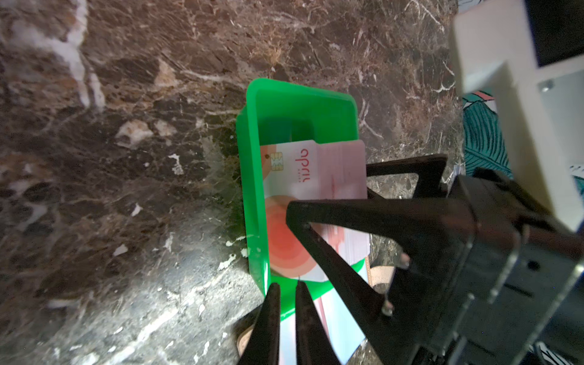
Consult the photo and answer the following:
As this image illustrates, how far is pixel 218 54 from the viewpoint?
13.8 centimetres

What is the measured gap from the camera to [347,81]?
8.57 inches

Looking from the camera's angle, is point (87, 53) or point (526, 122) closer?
point (526, 122)

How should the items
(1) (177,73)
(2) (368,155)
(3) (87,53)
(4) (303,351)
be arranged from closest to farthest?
(4) (303,351)
(3) (87,53)
(1) (177,73)
(2) (368,155)

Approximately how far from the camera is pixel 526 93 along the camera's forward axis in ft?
0.245

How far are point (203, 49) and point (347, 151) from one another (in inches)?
4.43

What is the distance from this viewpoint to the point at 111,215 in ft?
0.348

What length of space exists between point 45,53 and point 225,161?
0.093 metres

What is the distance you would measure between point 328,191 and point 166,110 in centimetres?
10.8

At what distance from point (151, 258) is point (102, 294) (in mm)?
25

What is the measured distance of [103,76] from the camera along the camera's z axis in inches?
4.10

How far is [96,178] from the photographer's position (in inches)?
4.04

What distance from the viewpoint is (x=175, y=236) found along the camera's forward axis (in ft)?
0.404

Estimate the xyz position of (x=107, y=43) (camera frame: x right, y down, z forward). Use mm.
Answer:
(-92, -64, 105)

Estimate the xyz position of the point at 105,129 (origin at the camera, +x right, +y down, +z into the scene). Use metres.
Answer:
(-0.092, -0.023, 0.104)

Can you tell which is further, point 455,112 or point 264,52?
point 455,112

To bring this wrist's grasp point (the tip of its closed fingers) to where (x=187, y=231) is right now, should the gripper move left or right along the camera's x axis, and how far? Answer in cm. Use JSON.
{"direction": "left", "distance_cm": 6.1}

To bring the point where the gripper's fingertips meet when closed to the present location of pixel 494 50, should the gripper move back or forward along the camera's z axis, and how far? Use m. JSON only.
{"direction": "back", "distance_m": 0.018}

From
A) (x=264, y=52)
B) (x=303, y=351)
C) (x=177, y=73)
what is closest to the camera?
(x=303, y=351)

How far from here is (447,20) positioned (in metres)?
0.393

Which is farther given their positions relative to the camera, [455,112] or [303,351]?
[455,112]

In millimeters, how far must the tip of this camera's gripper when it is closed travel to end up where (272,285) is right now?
9

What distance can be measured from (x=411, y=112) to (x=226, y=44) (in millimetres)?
284

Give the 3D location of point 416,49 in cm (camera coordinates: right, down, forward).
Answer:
(20.2, -18.6, 31.6)

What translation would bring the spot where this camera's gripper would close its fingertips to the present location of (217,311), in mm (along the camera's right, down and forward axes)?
(-47, 34, 43)

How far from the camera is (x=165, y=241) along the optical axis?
12.0 cm

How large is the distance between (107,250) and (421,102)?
1.343 ft
